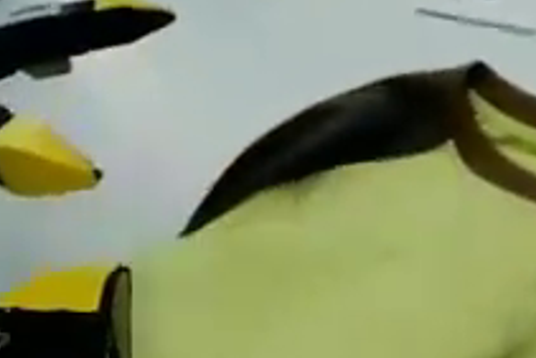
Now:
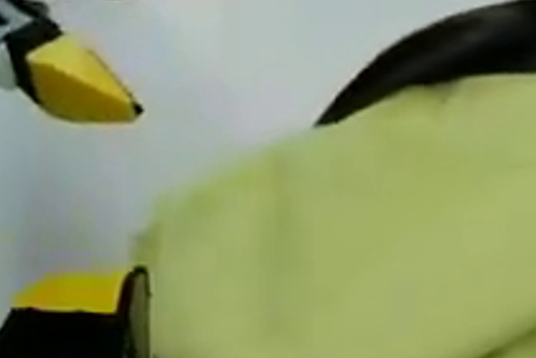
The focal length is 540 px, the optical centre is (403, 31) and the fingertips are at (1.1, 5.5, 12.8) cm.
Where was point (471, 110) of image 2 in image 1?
[332, 204]
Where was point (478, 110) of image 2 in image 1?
[341, 204]
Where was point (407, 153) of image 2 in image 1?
[268, 255]
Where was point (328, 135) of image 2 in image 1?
[188, 246]
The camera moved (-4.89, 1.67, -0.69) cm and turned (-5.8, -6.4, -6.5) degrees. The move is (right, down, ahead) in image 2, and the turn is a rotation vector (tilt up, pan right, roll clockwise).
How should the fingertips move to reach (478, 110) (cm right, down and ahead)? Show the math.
In image 1: (341, 204)
Lens distortion: small
Corrected for the turn = (341, 204) rotated by (5.8, 6.4, 6.5) degrees = (387, 140)
Disparity in x = 387 − 478 = -91 px
Pixels from centre = 387 − 403 = -16 px
Depth = (focal length × move right − pixels from centre × move ahead) ÷ disparity = (540 × (-4.89) − (-16) × (-0.69)) ÷ (-91) = (-2640.6 − 11.04) ÷ (-91) = -2651.64 ÷ (-91) = 29.1 cm
Right of the camera = (x − centre x) × depth ÷ focal length = (478 − 403) × 29.1 ÷ 540 = 4.0 cm
Down from the camera = (y − centre y) × depth ÷ focal length = (110 − 31) × 29.1 ÷ 540 = 4.3 cm
From the fingertips = (right, down, depth) − fingertips = (4.0, 4.3, 29.1) − (1.1, 5.5, 12.8) = (2.9, -1.2, 16.3) cm
Would closing now pinch that exact spot? no
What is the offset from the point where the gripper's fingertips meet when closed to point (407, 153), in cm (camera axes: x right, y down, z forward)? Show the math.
In image 1: (268, 255)
Lens distortion: too large to triangulate
Depth by eye ≈ 24.7 cm
Right of the camera = (x − centre x) × depth ÷ focal length = (407 − 403) × 24.7 ÷ 540 = 0.2 cm
Down from the camera = (y − centre y) × depth ÷ focal length = (153 − 31) × 24.7 ÷ 540 = 5.6 cm
From the fingertips = (right, down, depth) − fingertips = (0.2, 5.6, 24.7) − (1.1, 5.5, 12.8) = (-0.9, 0.1, 11.9) cm
Would closing now pinch that exact spot? no
